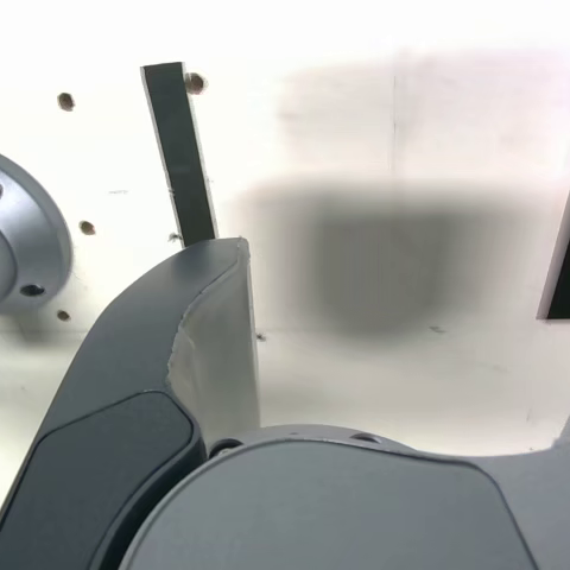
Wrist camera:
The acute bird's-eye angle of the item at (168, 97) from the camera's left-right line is 85 deg.
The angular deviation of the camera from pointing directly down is 33 deg.
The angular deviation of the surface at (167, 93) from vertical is 89 deg.
